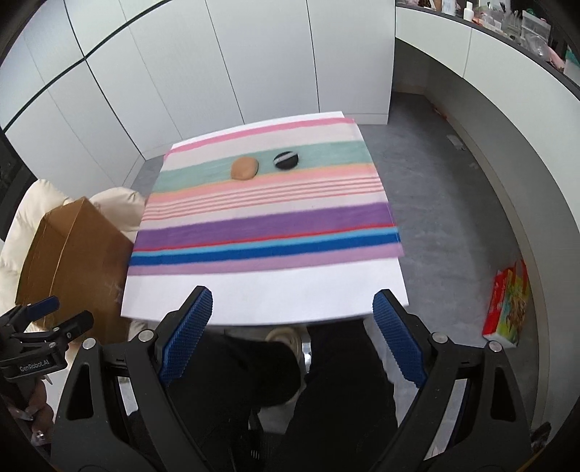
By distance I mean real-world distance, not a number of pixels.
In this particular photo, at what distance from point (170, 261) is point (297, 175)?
31.7 centimetres

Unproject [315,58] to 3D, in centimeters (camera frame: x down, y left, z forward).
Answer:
(-88.9, -12.8, 90.6)

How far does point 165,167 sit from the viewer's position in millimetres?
559

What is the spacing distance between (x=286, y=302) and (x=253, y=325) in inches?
2.56

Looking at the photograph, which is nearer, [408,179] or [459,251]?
[459,251]

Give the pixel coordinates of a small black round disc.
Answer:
(285, 160)

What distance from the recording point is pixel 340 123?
54.8cm

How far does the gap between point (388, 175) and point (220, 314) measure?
99.9cm

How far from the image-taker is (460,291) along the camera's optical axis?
0.676 meters

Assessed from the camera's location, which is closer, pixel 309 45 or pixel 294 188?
pixel 294 188

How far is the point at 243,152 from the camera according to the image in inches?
21.04

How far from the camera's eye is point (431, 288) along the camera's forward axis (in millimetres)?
713

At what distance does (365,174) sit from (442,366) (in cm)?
43.3

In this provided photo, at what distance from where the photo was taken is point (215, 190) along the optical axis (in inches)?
18.77

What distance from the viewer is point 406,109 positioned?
1.327m

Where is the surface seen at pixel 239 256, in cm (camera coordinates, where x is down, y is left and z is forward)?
(4.6, 9.0, 38.3)

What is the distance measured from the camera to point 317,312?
12.46 inches

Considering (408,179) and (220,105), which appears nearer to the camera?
(408,179)
